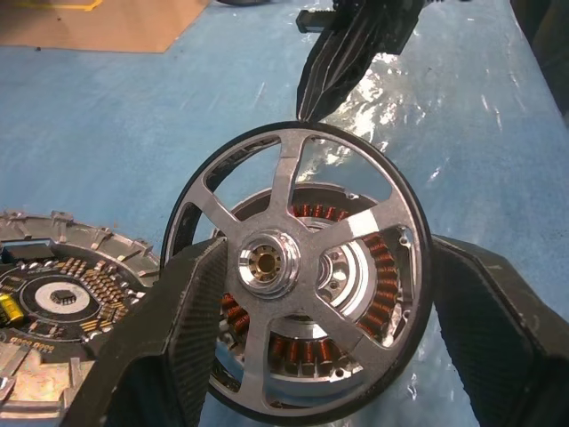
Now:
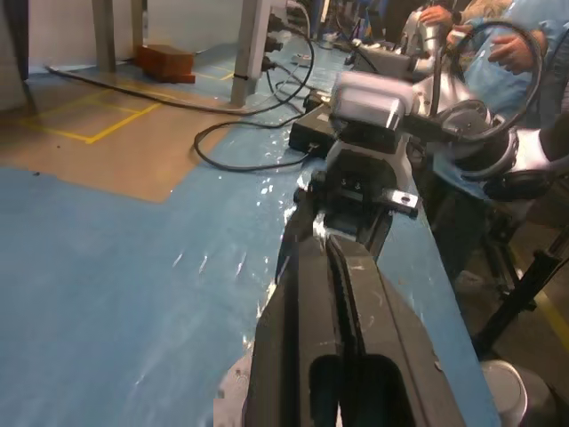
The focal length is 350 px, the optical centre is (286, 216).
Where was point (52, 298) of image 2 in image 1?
[61, 155]
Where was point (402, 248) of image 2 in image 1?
[468, 50]
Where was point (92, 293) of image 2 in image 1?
[98, 145]
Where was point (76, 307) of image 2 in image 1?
[84, 159]
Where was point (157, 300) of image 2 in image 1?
[165, 142]
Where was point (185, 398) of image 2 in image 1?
hidden
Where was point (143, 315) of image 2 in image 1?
[150, 157]
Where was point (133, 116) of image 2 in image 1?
out of view
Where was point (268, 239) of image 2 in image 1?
[291, 66]
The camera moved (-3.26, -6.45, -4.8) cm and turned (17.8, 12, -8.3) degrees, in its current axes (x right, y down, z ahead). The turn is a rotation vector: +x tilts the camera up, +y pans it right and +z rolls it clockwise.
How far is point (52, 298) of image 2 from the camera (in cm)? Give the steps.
In image 1: (61, 155)
Lens distortion: too large to triangulate
Depth by eye ≈ 27.5 cm
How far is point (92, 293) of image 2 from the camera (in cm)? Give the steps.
In image 1: (98, 145)
Lens distortion: small
Without the rotation = (98, 145) rotated by (-17.8, -12, 8.3) degrees = (4, 217)
Disparity in x = 4 − 92 = -88 px
Pixels from centre = 4 − 286 = -282 px
Depth = (focal length × move right − pixels from centre × move ahead) ÷ disparity = (350 × (-3.26) − (-282) × (-4.8)) ÷ (-88) = (-1141 − 1353.6) ÷ (-88) = -2494.6 ÷ (-88) = 28.3 cm
